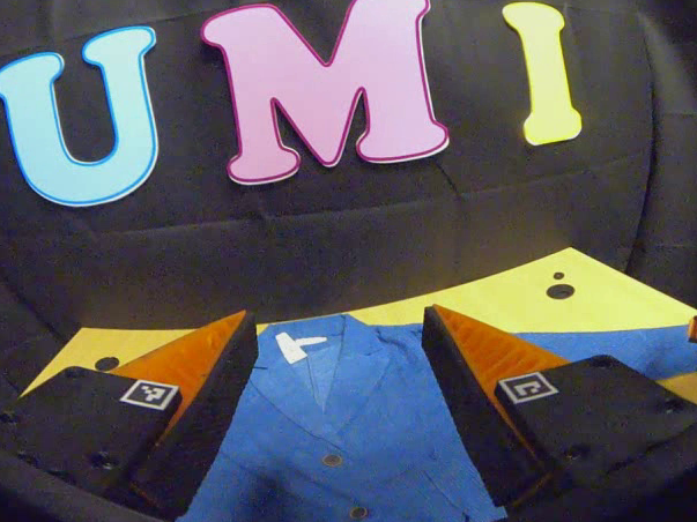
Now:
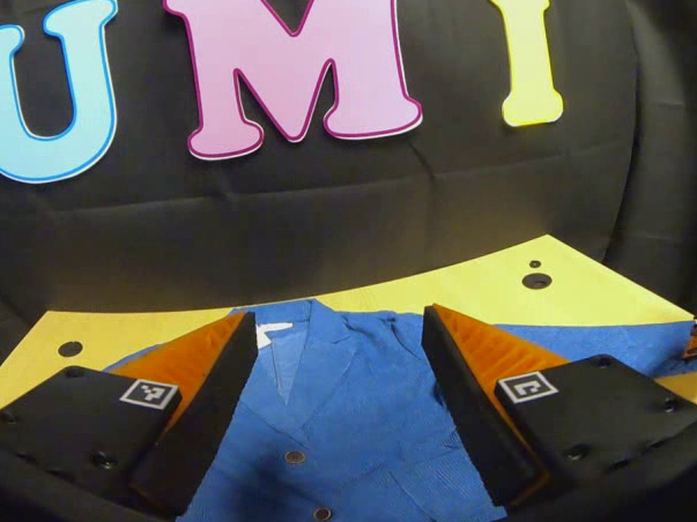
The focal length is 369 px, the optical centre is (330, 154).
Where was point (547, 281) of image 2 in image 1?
[570, 291]
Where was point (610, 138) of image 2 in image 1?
[628, 151]
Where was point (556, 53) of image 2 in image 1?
[573, 72]
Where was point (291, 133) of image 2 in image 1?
[326, 158]
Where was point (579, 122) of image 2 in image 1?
[597, 138]
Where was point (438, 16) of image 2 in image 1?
[460, 42]
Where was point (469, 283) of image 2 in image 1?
[496, 295]
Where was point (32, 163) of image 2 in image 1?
[74, 187]
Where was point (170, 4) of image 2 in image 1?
[207, 35]
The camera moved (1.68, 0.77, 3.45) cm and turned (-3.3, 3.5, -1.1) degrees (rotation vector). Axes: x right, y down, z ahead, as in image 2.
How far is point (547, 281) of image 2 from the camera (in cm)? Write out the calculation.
Match in image 1: (570, 291)
Lens distortion: too large to triangulate
Depth: about 57.4 cm
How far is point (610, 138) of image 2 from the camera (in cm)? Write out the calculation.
Match in image 1: (628, 151)
Lens distortion: too large to triangulate
Depth: about 67.5 cm
